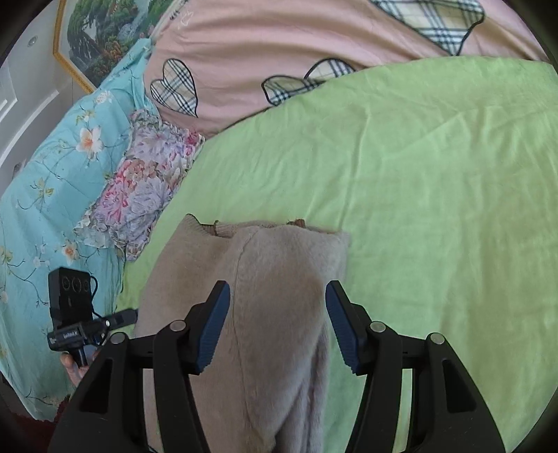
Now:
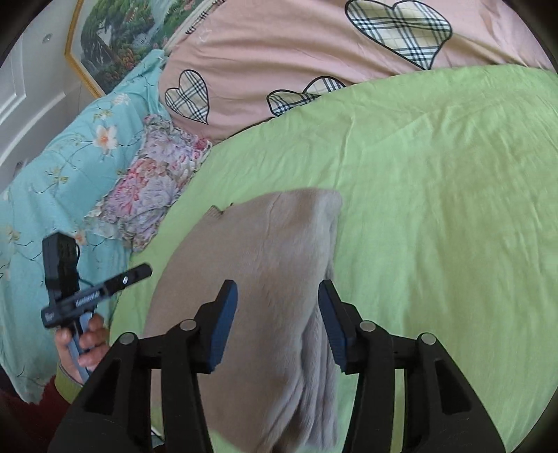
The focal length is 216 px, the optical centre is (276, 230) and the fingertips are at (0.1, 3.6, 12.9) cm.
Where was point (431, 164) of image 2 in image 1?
[470, 186]
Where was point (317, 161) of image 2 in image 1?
[323, 169]
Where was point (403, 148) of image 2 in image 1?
[434, 159]
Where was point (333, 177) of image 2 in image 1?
[343, 195]
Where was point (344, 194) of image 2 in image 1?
[357, 224]
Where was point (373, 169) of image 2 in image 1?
[396, 187]
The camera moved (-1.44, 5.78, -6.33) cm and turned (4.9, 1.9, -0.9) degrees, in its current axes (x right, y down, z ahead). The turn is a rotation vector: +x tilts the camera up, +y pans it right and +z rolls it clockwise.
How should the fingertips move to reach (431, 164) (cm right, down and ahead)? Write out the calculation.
Match in image 1: (470, 186)
Lens distortion: too large to triangulate
Depth by eye ≈ 21.5 cm
Right of the camera ≈ 20.0 cm
Down from the camera ≈ -8.5 cm
Offset = (right, down, depth) − fingertips = (20.0, -8.5, 21.5) − (0.1, 3.6, 12.9) = (19.9, -12.1, 8.6) cm
Between the fingers? no
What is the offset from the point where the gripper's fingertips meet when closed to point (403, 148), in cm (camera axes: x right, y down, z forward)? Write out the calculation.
Match in image 1: (434, 159)
Lens distortion: too large to triangulate
Depth by eye ≈ 25.1 cm
Right of the camera ≈ 18.0 cm
Down from the camera ≈ -11.7 cm
Offset = (right, down, depth) − fingertips = (18.0, -11.7, 25.1) − (0.1, 3.6, 12.9) = (17.9, -15.3, 12.2) cm
Between the fingers? no
